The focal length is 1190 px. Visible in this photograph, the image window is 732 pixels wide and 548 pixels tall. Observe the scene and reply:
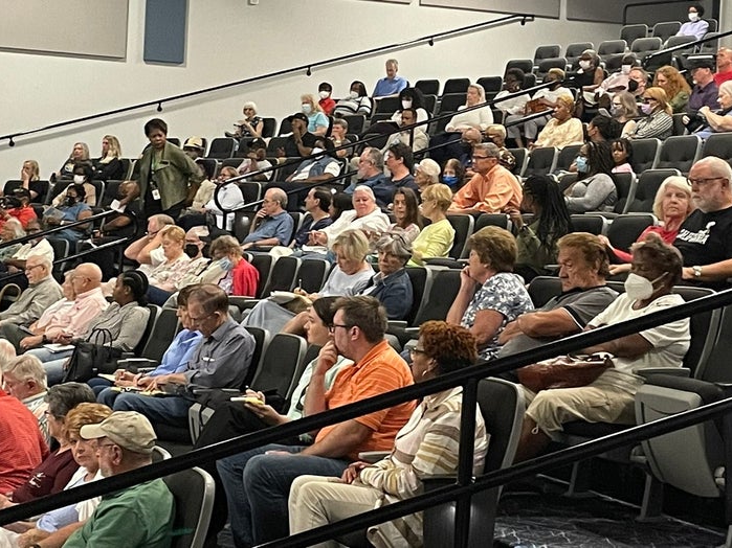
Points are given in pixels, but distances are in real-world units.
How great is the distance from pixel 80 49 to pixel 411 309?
876 cm

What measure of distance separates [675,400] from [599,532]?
46cm

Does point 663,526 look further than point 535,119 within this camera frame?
No

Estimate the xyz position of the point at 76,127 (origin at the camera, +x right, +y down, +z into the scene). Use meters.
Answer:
(-3.20, -1.63, 13.17)

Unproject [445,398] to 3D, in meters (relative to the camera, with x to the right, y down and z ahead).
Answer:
(0.21, 0.34, 3.23)

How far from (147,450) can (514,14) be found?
13.1m

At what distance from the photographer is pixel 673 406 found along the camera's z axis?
10.4 feet

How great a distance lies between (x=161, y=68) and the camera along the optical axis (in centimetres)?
1365

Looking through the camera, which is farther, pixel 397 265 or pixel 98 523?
pixel 397 265

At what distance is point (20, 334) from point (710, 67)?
5.86m

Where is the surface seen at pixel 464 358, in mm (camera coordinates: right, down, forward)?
(277, 237, 3371)

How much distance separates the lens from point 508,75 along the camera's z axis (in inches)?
441

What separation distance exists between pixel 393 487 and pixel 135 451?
777 millimetres

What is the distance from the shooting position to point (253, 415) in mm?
4152

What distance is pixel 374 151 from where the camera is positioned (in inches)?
335

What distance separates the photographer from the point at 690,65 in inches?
401

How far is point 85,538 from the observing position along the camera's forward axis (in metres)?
3.25

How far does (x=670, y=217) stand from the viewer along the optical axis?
5.06 m

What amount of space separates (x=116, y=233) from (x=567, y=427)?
6051mm

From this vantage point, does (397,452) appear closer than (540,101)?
Yes

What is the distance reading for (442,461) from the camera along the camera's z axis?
10.2ft

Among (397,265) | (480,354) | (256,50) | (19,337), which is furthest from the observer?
(256,50)

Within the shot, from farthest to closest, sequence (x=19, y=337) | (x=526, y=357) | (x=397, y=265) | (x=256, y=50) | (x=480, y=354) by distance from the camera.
(x=256, y=50)
(x=19, y=337)
(x=397, y=265)
(x=480, y=354)
(x=526, y=357)
